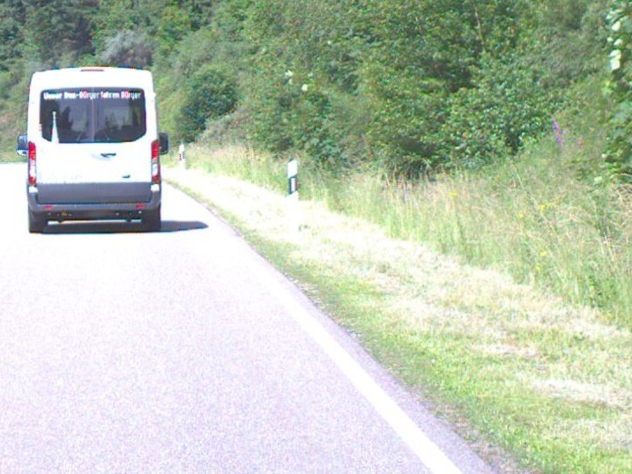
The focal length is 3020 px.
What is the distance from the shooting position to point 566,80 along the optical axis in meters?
49.6

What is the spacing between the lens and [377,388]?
18167mm

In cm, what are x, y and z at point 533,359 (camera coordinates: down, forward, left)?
(82, 2058, -147)

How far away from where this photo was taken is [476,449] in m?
14.8

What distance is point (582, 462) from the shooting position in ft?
46.1

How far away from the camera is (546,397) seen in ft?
56.6

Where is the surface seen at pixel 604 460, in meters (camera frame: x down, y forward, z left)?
(1.03, 14.13, -1.33)

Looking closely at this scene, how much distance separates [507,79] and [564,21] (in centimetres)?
265

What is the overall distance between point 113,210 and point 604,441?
29.1 metres

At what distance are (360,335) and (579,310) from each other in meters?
3.26

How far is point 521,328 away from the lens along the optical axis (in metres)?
23.2

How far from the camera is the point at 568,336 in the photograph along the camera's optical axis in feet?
71.7

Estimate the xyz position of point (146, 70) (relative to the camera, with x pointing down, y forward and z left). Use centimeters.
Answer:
(-242, 4392, 246)

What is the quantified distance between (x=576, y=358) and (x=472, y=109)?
29206mm

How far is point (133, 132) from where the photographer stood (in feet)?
144

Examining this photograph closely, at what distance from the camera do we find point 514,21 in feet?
161

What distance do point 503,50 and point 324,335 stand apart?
89.8 ft

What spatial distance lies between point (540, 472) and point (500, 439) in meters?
1.51
